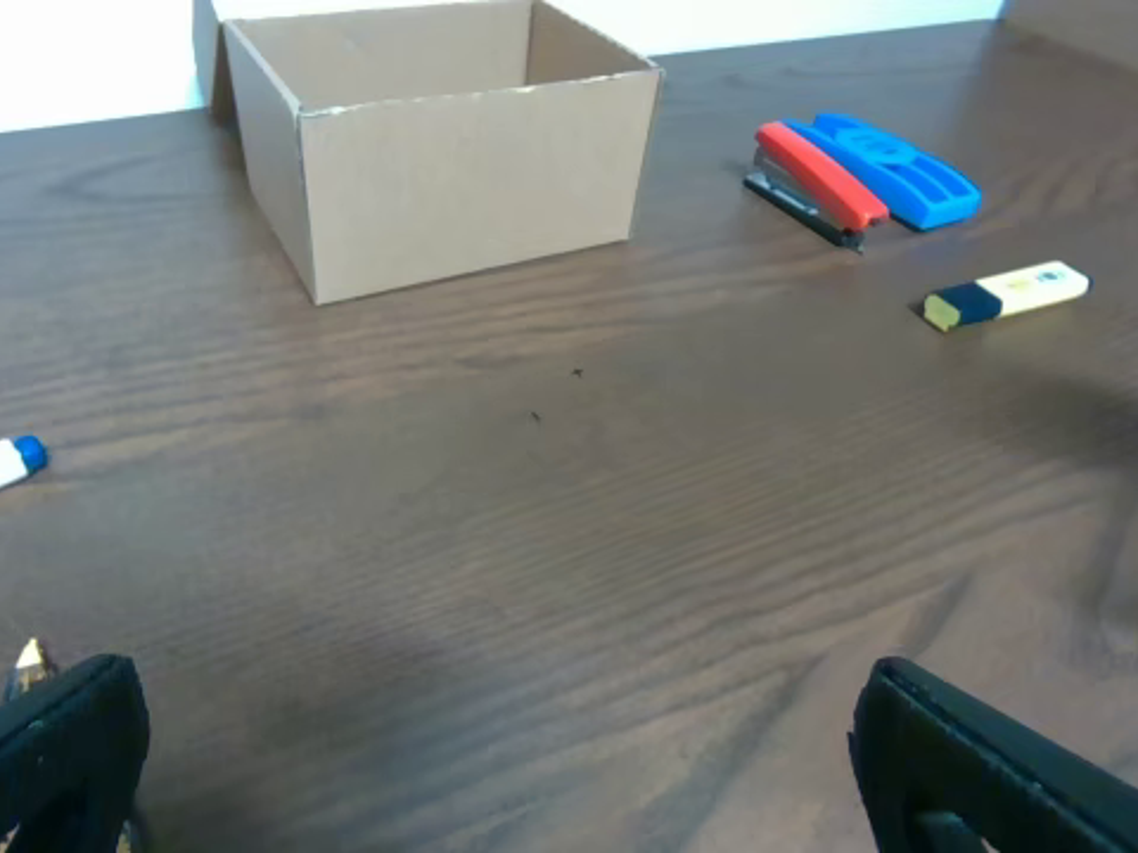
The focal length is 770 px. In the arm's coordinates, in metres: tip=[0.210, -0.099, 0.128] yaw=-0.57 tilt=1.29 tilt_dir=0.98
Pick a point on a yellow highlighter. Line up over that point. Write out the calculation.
Yellow highlighter: pixel (1018, 292)
Where the gripper would land: below the image
Gap right in the image ≈ 0.294 m
Gap up in the image ≈ 0.311 m
Image right, in the arm's axes = (cos(yaw), sin(yaw)) = (cos(-0.57), sin(-0.57)) = (0.842, -0.540)
Image up, in the arm's axes = (-sin(yaw), cos(yaw)) = (0.540, 0.842)
Move = gap right × image right + gap up × image up = 0.294 × (0.842, -0.540) + 0.311 × (0.540, 0.842) = (0.415, 0.103) m
Goal = tip + move = (0.210, -0.099) + (0.415, 0.103) = (0.625, 0.004) m
Length of the move = √(0.415² + 0.103²) = 0.428 m
Lined up already (within 0.02 m)? 0.428 ≥ 0.02, so no
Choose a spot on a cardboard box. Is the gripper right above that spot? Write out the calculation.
Cardboard box: pixel (449, 119)
Where the gripper would land: below the image
Gap right in the image ≈ -0.018 m
Gap up in the image ≈ 0.304 m
Image right, in the arm's axes = (cos(yaw), sin(yaw)) = (cos(-0.57), sin(-0.57)) = (0.842, -0.540)
Image up, in the arm's axes = (-sin(yaw), cos(yaw)) = (0.540, 0.842)
Move = gap right × image right + gap up × image up = -0.018 × (0.842, -0.540) + 0.304 × (0.540, 0.842) = (0.149, 0.266) m
Goal = tip + move = (0.210, -0.099) + (0.149, 0.266) = (0.359, 0.167) m
Length of the move = √(0.149² + 0.266²) = 0.305 m
Lined up (within 0.02 m)? 0.305 ≥ 0.02, so no
